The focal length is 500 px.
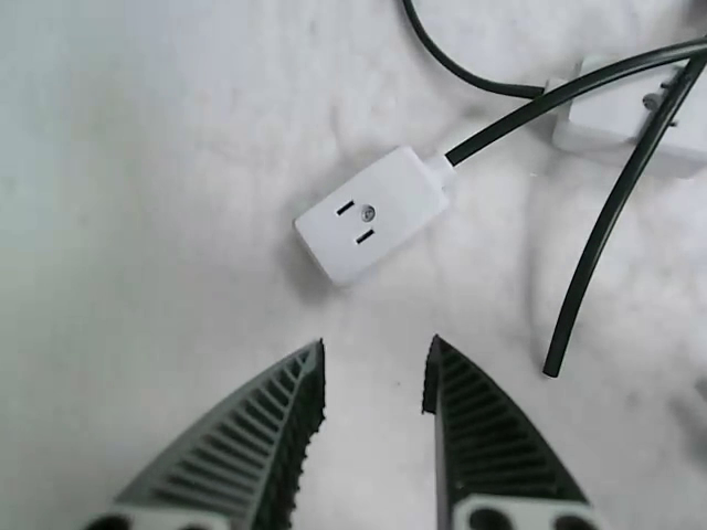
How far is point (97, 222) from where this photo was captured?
7.01 inches

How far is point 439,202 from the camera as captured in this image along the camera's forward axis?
0.481 ft

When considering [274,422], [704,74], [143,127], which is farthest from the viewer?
[143,127]

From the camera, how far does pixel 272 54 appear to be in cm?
17.1

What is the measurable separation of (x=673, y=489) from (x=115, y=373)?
18.6 centimetres

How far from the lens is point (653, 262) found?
156 mm

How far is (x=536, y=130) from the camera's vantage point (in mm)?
161

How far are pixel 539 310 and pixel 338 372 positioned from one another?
0.222 ft

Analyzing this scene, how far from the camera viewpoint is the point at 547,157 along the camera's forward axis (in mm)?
160

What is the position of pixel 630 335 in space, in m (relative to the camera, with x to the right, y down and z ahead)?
(0.089, 0.024, 0.157)

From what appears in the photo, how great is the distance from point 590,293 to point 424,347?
5.4 centimetres

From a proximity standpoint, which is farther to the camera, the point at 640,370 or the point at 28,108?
the point at 28,108

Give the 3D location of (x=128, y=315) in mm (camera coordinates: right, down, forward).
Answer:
(-75, 20, 176)

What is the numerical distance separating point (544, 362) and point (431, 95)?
9.3 cm

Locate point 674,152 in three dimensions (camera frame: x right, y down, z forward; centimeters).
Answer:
(9.1, -2.9, 14.0)

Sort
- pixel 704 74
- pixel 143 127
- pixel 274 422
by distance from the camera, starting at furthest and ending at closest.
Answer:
1. pixel 143 127
2. pixel 704 74
3. pixel 274 422

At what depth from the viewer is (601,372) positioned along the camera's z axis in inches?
6.21

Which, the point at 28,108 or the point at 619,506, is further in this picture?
the point at 28,108

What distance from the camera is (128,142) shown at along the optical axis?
17.7 centimetres

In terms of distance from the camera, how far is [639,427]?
15.6cm

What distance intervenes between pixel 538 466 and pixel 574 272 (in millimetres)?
77

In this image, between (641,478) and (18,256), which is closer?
(641,478)

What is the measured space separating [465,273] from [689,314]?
0.07 meters
